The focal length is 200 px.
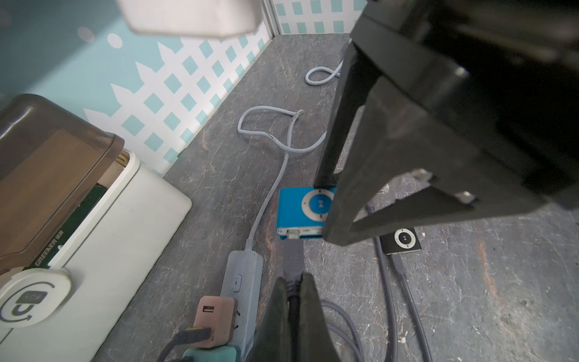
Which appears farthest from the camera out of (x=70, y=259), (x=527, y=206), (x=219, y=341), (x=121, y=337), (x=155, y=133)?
(x=155, y=133)

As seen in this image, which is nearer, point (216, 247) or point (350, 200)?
point (350, 200)

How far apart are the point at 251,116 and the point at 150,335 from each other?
397 millimetres

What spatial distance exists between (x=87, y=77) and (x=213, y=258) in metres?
0.356

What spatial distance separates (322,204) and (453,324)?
0.694ft

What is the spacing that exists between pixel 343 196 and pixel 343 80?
4.8cm

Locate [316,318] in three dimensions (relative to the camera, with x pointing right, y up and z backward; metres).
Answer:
(0.008, -0.046, -0.069)

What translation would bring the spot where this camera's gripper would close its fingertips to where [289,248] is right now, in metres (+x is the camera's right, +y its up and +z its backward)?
(-0.002, 0.016, -0.005)

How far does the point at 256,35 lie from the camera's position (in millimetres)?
620

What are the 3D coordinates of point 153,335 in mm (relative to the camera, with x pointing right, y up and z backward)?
(-196, -211, -283)

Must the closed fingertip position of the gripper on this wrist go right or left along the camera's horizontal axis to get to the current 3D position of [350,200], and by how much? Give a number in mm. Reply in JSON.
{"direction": "right", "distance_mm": 23}

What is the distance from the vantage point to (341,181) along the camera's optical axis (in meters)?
0.086

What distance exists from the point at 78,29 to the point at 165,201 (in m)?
0.291

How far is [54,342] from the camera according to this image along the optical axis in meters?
0.237

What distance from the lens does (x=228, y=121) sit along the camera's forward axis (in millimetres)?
476

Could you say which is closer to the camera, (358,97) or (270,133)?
(358,97)

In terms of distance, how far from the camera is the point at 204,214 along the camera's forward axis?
361 mm

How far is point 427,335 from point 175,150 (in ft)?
1.829

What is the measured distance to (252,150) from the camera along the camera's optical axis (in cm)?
40.6

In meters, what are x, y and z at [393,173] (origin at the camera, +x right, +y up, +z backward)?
(0.032, 0.001, -0.063)

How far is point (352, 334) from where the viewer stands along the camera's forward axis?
224 millimetres

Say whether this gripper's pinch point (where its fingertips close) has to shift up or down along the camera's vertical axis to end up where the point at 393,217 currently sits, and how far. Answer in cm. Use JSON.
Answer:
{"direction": "up", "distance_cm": 3.2}

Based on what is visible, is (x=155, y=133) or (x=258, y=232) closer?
(x=258, y=232)

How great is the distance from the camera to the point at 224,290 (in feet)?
0.847

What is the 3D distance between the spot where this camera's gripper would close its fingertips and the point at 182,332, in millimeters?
139

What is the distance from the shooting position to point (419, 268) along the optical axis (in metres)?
0.237

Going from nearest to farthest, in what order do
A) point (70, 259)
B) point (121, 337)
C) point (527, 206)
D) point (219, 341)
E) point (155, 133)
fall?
point (527, 206), point (219, 341), point (70, 259), point (121, 337), point (155, 133)
